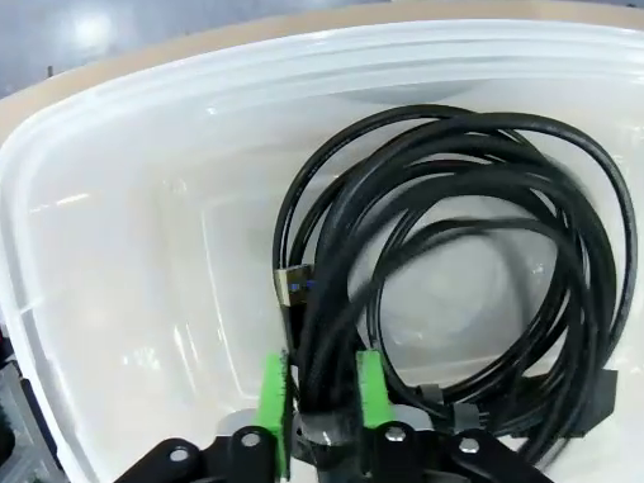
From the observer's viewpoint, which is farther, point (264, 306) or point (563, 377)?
point (264, 306)

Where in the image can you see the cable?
[478, 132]

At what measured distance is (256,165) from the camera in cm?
22.1

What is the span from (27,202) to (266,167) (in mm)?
118

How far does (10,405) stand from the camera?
1.066m

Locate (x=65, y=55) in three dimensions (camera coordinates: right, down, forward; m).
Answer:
(-0.705, -0.517, 1.055)

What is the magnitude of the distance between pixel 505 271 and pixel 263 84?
16.8 cm

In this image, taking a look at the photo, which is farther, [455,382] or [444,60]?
[455,382]

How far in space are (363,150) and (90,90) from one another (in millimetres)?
129

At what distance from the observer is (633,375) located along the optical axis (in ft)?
0.779

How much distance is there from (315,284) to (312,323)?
15mm

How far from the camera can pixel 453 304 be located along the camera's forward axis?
0.241 m

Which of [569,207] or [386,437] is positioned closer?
[386,437]

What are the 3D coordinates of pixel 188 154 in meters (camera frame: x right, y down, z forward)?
(-0.066, -0.043, 0.216)

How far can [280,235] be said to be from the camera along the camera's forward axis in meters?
0.210

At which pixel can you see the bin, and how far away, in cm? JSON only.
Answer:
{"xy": [110, 260], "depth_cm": 19.5}

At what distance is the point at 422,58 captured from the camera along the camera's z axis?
4.90 inches

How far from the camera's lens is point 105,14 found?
3.377ft

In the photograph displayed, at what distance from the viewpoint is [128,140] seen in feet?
0.548
